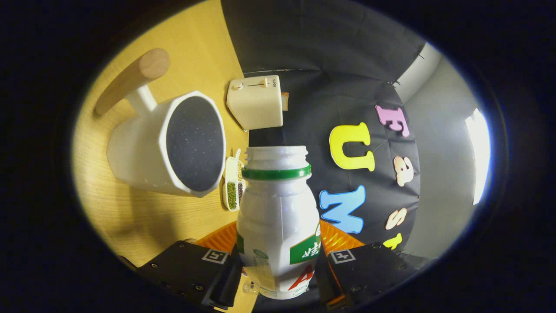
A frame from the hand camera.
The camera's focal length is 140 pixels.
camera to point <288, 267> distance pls 6.6 centimetres
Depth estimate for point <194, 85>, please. 20.4 centimetres
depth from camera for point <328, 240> 9.0 centimetres
